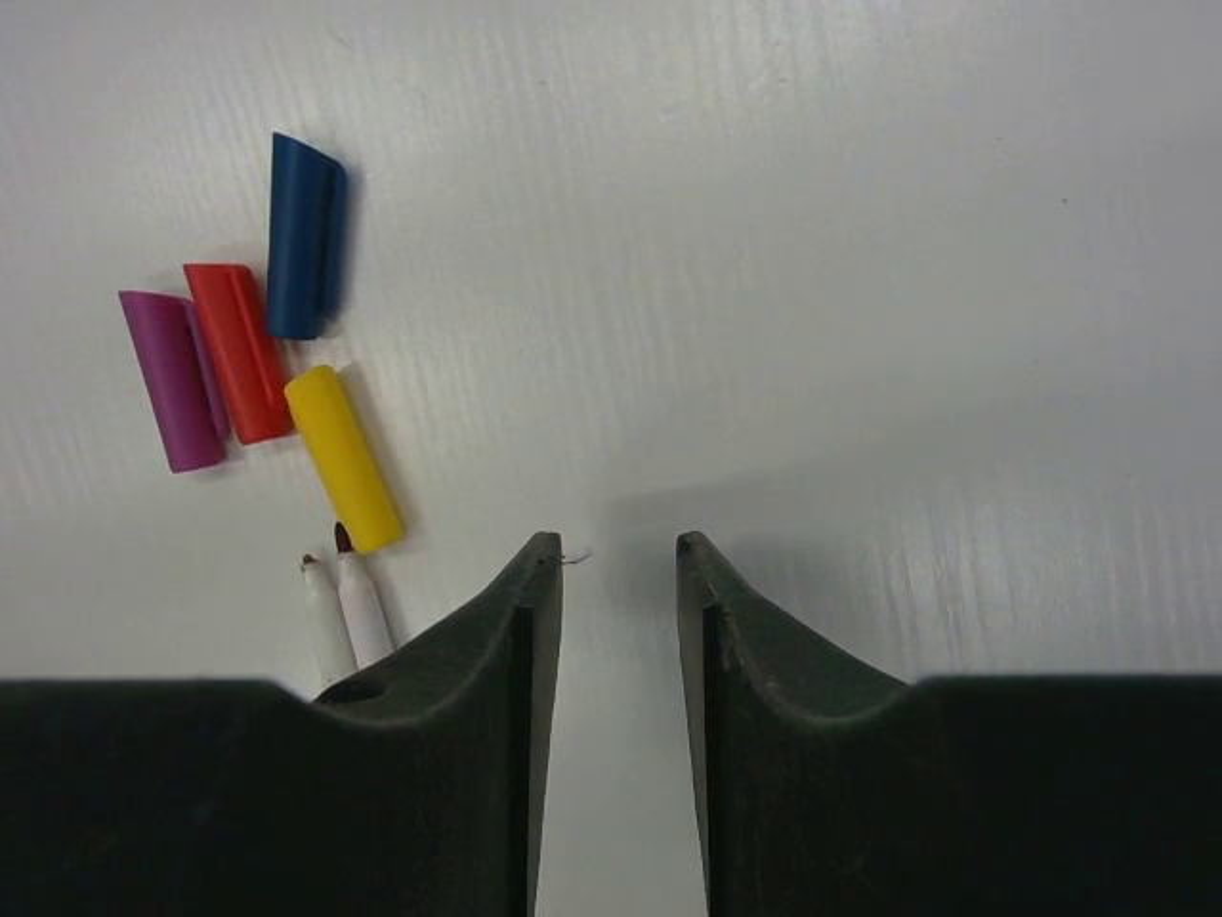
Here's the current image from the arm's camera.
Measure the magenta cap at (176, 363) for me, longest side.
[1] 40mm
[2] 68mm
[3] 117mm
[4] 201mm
1
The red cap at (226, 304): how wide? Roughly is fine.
13mm
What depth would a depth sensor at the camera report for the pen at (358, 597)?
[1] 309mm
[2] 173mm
2
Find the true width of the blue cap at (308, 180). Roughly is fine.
14mm
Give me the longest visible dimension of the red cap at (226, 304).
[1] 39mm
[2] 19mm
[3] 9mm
1
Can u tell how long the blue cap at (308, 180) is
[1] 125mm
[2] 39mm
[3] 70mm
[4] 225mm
2
